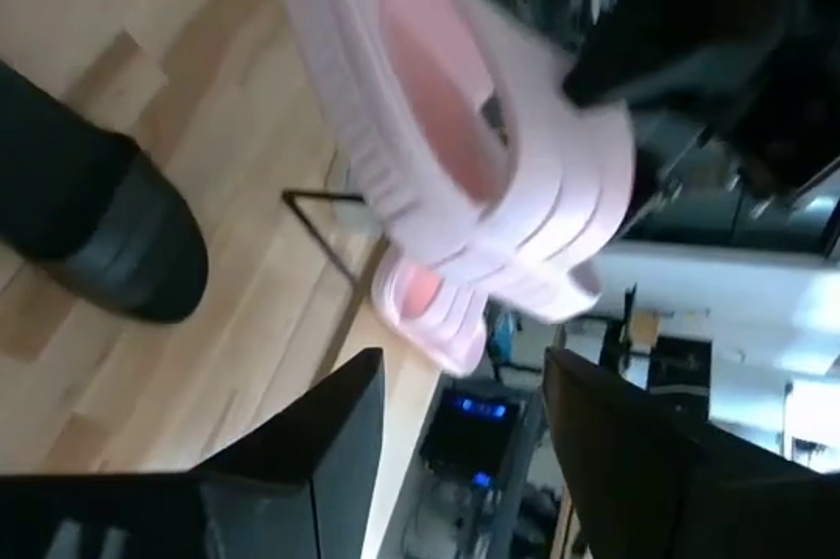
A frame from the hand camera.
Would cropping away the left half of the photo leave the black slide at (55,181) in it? no
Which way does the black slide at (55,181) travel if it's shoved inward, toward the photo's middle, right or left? right
